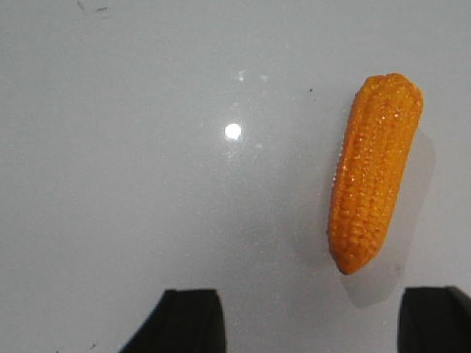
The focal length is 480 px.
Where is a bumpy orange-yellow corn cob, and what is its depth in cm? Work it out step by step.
Pixel: (387, 106)
Edge pixels: (340, 270), (396, 74)
Size in pixels = sqrt((396 - 340)^2 + (270 - 74)^2) = 204 px
Actual size: about 13.5 cm
Distance = focal length * actual size / size in pixels = 480 * 13.5 / 204 = 31.8 cm
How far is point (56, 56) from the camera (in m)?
0.398
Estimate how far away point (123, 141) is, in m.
0.362
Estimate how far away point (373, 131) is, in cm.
30.4
